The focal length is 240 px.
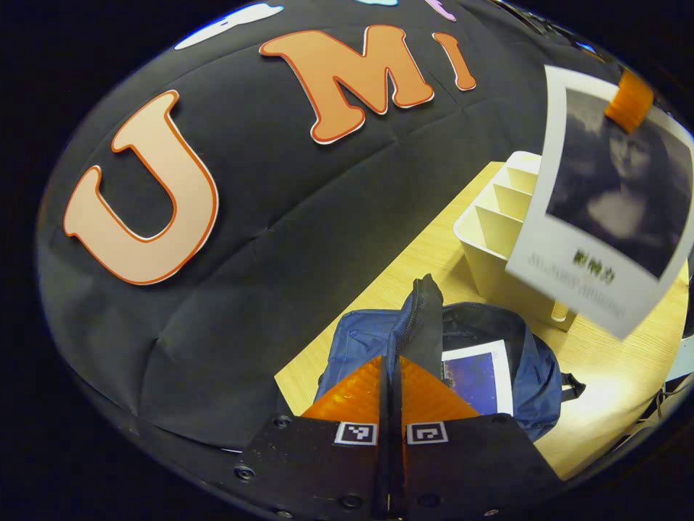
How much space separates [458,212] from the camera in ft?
1.997

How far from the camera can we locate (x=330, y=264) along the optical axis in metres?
0.506

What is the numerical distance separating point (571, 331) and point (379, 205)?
0.502 metres

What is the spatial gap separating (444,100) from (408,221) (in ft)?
1.357

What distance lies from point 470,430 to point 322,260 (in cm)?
45.4

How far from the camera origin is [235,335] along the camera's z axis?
0.437 m

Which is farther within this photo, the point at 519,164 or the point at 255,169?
the point at 519,164

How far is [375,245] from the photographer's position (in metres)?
0.558

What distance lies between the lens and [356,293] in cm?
60.1

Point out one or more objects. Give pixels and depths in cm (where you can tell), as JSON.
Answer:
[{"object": "blue schoolbag", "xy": [361, 340], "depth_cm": 36.5}, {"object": "white bookshelf", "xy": [491, 231], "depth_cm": 37.0}, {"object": "bench", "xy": [607, 376]}, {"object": "blue cover", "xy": [478, 376]}]

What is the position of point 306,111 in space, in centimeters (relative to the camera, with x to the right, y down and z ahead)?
(-7.9, -27.6, 30.4)

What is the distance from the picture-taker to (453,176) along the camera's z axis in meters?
0.612

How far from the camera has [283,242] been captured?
1.359 ft

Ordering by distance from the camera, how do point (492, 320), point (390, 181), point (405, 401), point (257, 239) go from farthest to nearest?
point (390, 181) → point (257, 239) → point (492, 320) → point (405, 401)

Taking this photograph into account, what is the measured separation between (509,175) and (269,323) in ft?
2.182

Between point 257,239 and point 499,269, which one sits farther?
point 257,239

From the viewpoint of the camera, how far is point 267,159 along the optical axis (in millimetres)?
320

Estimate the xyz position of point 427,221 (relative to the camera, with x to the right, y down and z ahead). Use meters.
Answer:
(0.233, -0.130, 0.637)
